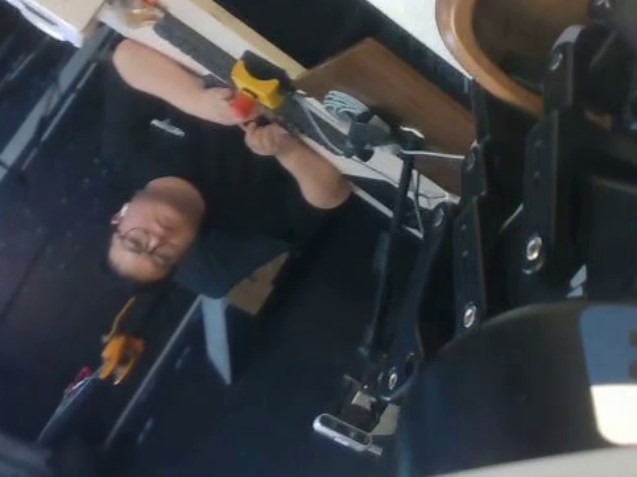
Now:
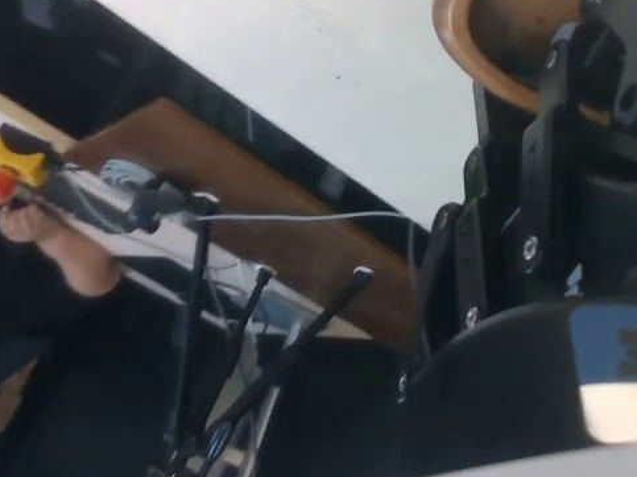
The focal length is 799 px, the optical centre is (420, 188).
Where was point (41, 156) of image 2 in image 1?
[276, 82]
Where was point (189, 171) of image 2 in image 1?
[396, 108]
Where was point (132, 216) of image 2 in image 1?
[349, 144]
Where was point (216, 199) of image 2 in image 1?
[421, 135]
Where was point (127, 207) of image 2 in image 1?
[346, 134]
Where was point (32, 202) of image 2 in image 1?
[274, 121]
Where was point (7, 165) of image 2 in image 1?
[247, 88]
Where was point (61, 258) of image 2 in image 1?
[297, 173]
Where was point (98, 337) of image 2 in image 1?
[338, 242]
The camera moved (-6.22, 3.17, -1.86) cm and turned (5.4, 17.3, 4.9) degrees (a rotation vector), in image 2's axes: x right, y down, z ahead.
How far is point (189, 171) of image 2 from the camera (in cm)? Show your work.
Match in image 1: (396, 108)
Lens distortion: small
Without the rotation = (396, 108) rotated by (-5.4, -17.3, -4.9) degrees = (141, 195)
Shift in x = 141 − 189 = -48 px
Pixels from centre = 141 − 420 = -279 px
Depth = (focal length × move right − pixels from centre × move ahead) / shift = (799 × (-6.22) − (-279) × (-1.86)) / (-48) = (-4969.78 − 518.94) / (-48) = -5488.72 / (-48) = 114.3 cm
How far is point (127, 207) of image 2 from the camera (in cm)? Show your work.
Match in image 1: (346, 134)
Lens distortion: small
Without the rotation = (346, 134) rotated by (-5.4, -17.3, -4.9) degrees = (87, 227)
Shift in x = 87 − 127 = -40 px
Pixels from centre = 87 − 420 = -333 px
Depth = (focal length × move right − pixels from centre × move ahead) / shift = (799 × (-6.22) − (-333) × (-1.86)) / (-40) = (-4969.78 − 619.38) / (-40) = -5589.16 / (-40) = 139.7 cm
